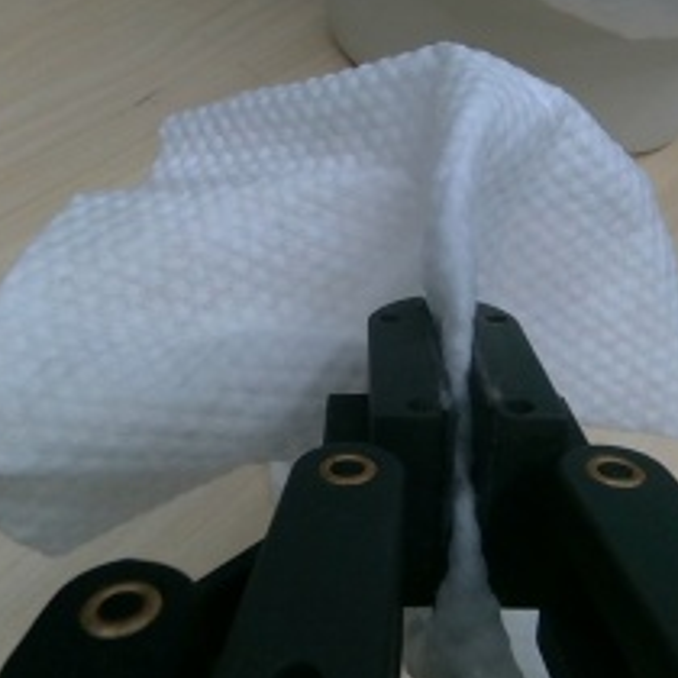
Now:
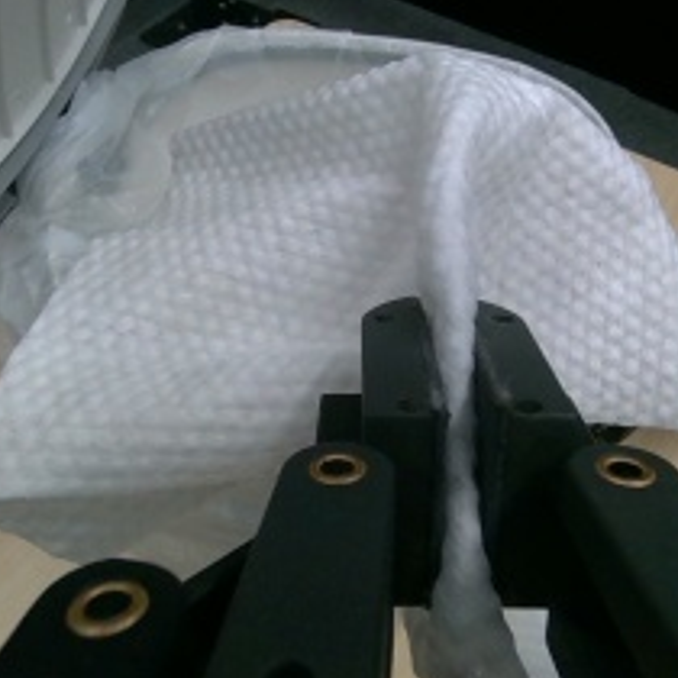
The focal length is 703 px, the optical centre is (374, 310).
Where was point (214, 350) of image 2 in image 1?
moved
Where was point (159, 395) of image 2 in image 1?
moved
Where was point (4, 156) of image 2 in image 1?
out of view
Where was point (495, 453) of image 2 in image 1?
on the gripper
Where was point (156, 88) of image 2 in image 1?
out of view
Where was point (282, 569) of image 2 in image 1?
on the gripper
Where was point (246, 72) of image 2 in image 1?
out of view
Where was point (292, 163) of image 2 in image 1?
moved
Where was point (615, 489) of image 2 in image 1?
on the gripper
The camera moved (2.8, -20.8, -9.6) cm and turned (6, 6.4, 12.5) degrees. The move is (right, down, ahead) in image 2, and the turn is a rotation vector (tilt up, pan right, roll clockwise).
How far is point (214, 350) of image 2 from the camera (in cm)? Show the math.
Match in image 1: it moved, so can't triangulate
Depth by eye ≈ 13.9 cm
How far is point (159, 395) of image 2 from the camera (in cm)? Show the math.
Match in image 1: it moved, so can't triangulate
Depth by eye ≈ 13.2 cm
